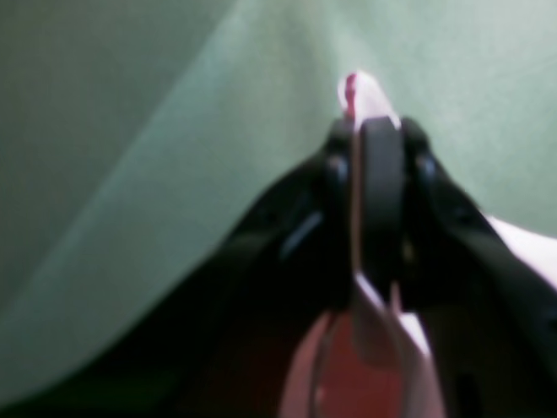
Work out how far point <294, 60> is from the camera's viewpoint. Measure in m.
~0.219 m
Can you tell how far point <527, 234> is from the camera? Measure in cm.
~19.3 cm
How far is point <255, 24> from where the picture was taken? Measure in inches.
~8.8 in
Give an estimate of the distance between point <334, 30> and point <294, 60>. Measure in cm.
~2.7 cm
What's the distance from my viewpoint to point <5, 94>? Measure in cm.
~21.7 cm
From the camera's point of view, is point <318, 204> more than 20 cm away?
no
